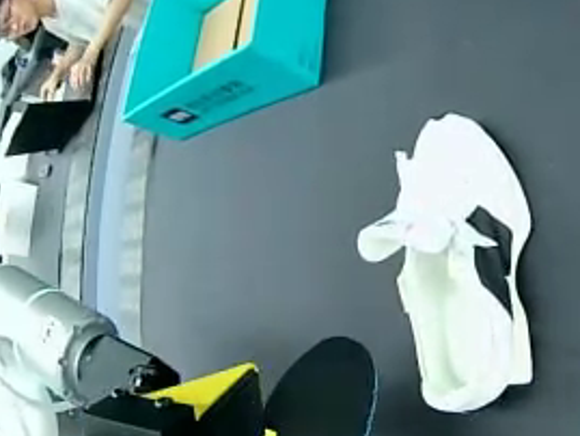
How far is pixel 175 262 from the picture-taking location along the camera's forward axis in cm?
83.5

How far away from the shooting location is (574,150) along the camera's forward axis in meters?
0.377

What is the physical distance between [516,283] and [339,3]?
488 millimetres

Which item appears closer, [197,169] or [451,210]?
[451,210]

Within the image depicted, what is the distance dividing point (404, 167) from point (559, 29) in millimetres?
239

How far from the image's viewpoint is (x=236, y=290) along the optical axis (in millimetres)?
698

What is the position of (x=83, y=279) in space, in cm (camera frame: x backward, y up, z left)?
(-123.8, -17.5, 62.5)

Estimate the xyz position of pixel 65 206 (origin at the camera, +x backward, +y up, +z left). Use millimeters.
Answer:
(-1416, 35, 778)

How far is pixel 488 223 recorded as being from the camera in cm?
38.0

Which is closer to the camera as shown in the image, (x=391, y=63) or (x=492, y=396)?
(x=492, y=396)

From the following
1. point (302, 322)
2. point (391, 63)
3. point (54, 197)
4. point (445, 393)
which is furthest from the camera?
point (54, 197)

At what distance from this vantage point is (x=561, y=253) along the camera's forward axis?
0.374m

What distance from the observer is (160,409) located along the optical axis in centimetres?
8.5

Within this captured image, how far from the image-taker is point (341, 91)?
604mm

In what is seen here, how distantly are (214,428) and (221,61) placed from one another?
552 millimetres

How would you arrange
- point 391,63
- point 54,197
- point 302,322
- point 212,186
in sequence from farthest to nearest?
point 54,197
point 212,186
point 302,322
point 391,63

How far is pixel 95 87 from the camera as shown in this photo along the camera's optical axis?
1.411 meters

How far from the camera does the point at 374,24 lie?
58.5cm

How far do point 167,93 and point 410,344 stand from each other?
510mm

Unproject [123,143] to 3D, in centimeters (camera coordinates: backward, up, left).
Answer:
(-135.6, 22.3, 53.6)

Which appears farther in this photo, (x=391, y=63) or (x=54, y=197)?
(x=54, y=197)

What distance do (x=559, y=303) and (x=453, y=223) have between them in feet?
0.452

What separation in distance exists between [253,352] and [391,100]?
0.406m
